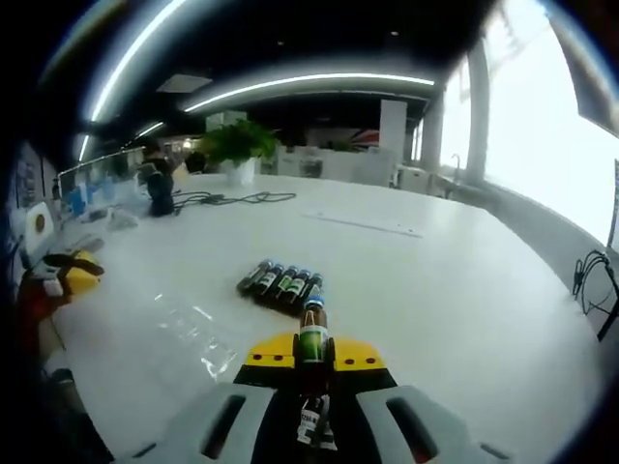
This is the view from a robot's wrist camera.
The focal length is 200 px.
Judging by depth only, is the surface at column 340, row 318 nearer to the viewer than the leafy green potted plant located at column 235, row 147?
Yes

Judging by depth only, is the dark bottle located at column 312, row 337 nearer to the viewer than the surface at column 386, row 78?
Yes

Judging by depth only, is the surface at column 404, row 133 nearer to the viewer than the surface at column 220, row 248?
No

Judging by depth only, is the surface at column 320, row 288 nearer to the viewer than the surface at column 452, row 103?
Yes

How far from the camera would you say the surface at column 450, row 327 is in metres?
About 0.196 m

